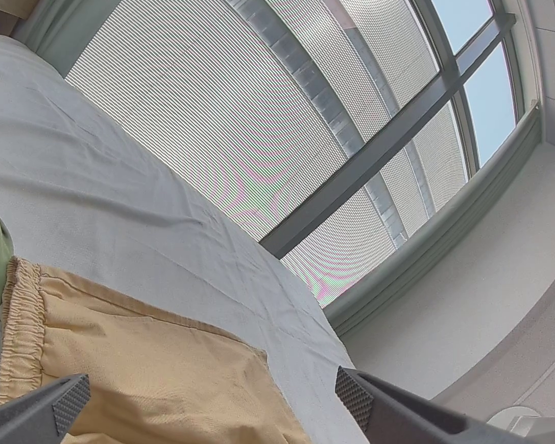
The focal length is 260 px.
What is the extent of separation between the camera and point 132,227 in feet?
1.42

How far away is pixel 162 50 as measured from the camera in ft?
2.91

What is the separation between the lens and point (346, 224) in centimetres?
166.6

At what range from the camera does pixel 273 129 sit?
4.179ft

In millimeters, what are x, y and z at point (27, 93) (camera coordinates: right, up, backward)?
(-558, 327, -409)

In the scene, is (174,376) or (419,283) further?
(419,283)

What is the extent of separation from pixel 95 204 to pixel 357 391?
44.9cm

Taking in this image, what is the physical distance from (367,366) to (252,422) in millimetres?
1968

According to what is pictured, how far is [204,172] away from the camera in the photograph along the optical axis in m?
1.22

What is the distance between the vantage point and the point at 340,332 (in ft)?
6.51

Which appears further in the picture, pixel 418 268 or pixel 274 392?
pixel 418 268

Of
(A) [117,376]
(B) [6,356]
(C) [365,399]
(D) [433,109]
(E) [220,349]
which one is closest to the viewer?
(C) [365,399]

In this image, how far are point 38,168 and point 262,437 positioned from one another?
18.95 inches

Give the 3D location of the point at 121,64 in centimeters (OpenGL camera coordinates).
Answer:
(-57.0, 64.0, -83.8)

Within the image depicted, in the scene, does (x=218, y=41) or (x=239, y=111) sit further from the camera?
(x=239, y=111)

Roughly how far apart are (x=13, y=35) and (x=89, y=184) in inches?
33.35

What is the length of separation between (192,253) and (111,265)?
262 millimetres

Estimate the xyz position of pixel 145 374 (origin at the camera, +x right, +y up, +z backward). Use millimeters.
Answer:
(-103, -126, -177)

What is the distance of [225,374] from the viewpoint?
0.32m

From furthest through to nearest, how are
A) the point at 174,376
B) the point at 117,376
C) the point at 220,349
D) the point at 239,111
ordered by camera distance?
the point at 239,111, the point at 220,349, the point at 174,376, the point at 117,376

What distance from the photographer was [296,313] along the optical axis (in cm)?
96.5

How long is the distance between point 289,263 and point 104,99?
130.6 centimetres

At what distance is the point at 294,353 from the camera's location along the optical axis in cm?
65.5
